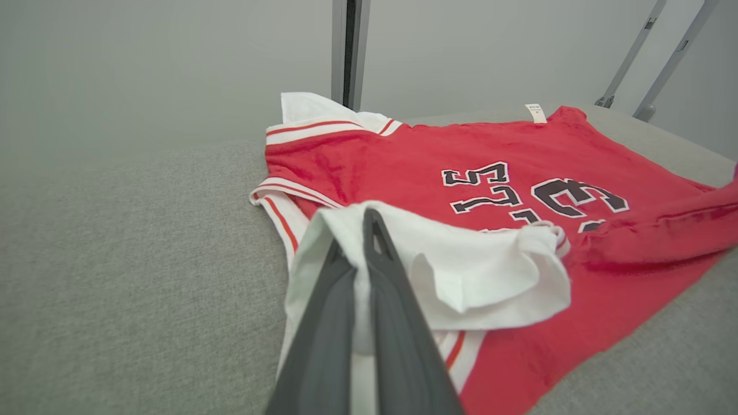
Please verify whether the lens is less than 110 centimetres from the dark post at pixel (349, 52).
Yes.
Range to the garment at pixel (462, 144)?
29.4 centimetres.
Range to the surface at (526, 84)?
81.9 centimetres.
